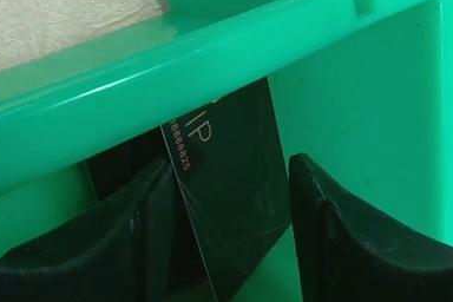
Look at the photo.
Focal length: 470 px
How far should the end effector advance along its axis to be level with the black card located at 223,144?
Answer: 0.4 in
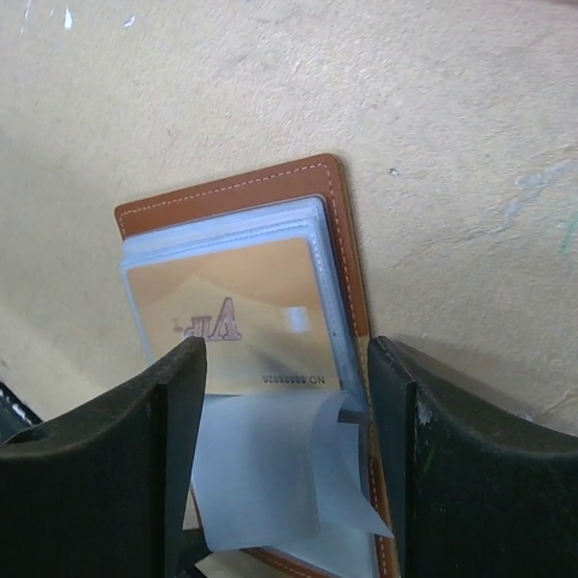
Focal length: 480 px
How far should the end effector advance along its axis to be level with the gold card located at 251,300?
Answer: 0.7 in
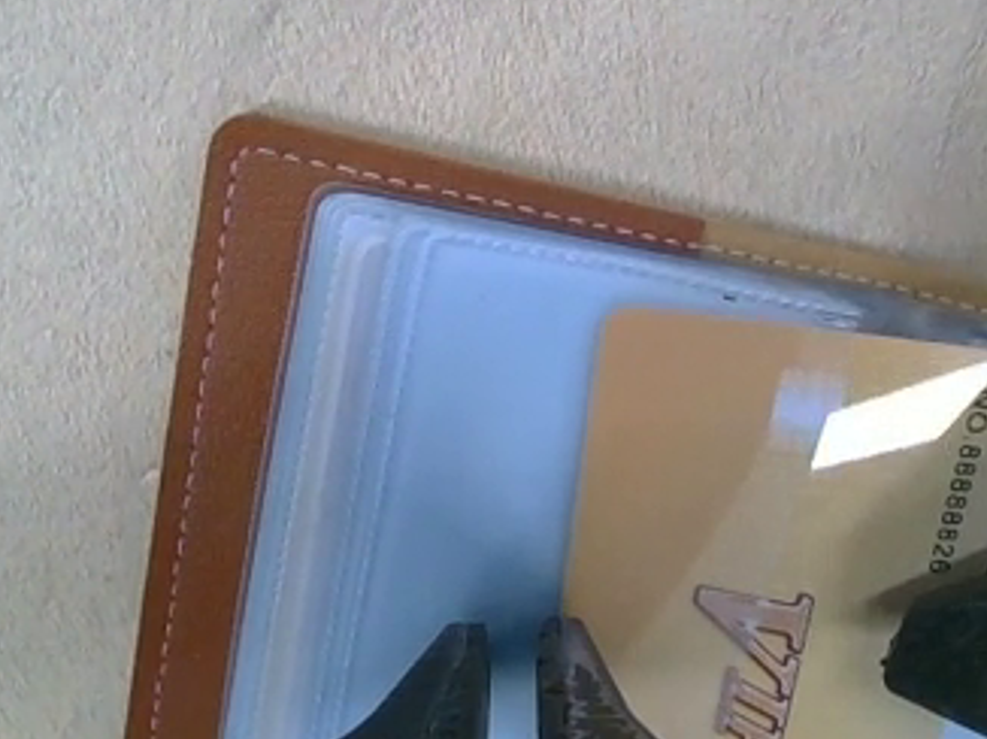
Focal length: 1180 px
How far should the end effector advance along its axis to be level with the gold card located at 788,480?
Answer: 0.6 in
